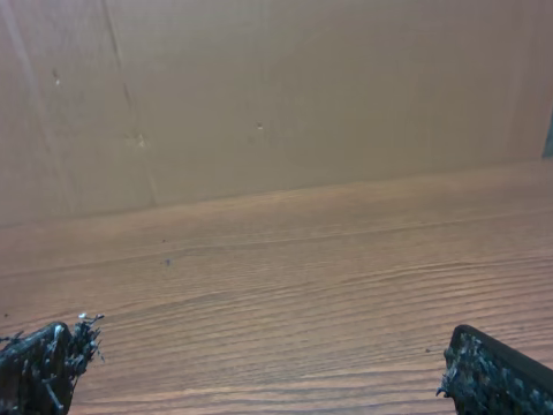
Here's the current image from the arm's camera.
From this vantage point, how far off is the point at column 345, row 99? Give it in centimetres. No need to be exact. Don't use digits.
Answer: fifty-eight centimetres
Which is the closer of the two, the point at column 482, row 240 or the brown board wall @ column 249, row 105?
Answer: the point at column 482, row 240
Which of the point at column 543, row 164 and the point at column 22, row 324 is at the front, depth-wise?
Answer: the point at column 22, row 324
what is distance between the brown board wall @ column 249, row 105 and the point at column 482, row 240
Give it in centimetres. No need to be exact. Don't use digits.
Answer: thirty-seven centimetres
